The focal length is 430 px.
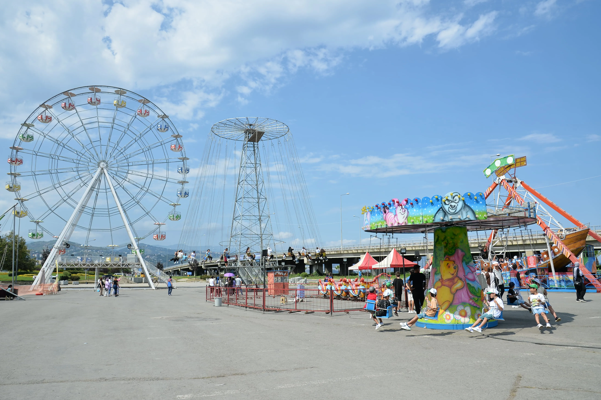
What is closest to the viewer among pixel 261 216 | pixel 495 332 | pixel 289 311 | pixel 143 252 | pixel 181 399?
pixel 181 399

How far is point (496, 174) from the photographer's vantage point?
31989 millimetres

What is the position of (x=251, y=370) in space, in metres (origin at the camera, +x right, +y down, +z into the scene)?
(-0.87, 3.02, 7.70)

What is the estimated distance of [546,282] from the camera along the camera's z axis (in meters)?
30.0

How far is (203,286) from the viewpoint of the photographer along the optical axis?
182ft

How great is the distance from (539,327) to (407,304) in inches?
324

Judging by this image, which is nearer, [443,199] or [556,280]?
[443,199]

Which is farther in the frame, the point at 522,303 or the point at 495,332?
the point at 522,303

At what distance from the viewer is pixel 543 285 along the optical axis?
94.4ft

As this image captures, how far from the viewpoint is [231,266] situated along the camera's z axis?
34.4m

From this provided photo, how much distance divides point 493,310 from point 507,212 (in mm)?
3179

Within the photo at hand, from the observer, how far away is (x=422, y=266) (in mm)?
47495

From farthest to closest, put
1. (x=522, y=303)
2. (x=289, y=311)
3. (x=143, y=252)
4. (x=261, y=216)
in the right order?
(x=143, y=252) → (x=261, y=216) → (x=289, y=311) → (x=522, y=303)

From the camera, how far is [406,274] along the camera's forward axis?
147ft

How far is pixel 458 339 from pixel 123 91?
38.6m

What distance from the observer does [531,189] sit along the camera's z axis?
34247 mm

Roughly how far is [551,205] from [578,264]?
999cm

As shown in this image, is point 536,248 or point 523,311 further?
point 536,248

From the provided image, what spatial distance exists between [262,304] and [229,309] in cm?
252

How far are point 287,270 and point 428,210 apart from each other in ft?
73.9

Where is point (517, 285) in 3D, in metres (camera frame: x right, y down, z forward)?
(10.97, 4.32, 22.11)

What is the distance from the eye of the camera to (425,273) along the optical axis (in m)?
20.7

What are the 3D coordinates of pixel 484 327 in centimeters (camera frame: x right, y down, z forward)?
(515, 356, 1221)
